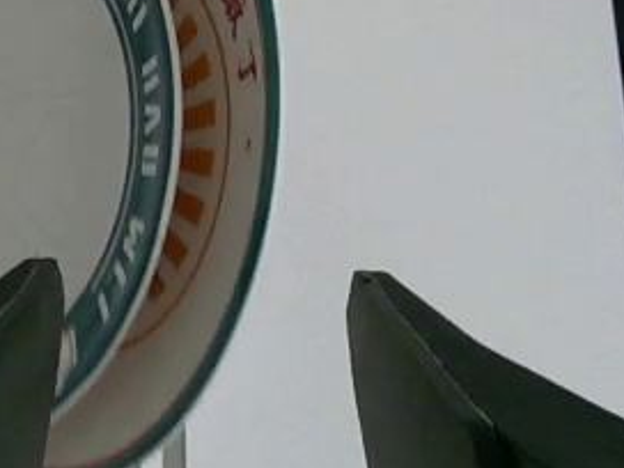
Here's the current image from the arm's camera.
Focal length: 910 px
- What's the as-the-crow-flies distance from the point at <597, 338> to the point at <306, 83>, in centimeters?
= 24.9
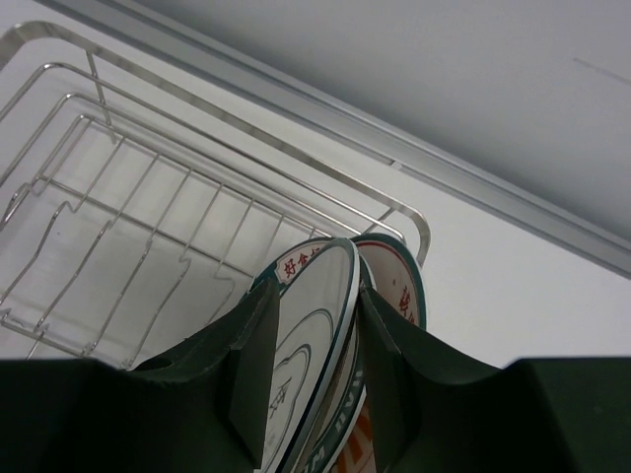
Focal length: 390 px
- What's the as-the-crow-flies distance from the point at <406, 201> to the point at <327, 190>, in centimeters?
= 8.6
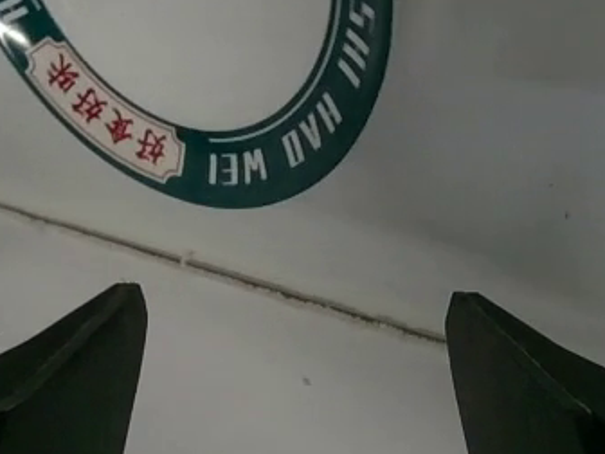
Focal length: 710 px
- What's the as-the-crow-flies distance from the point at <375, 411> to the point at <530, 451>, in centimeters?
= 20.9
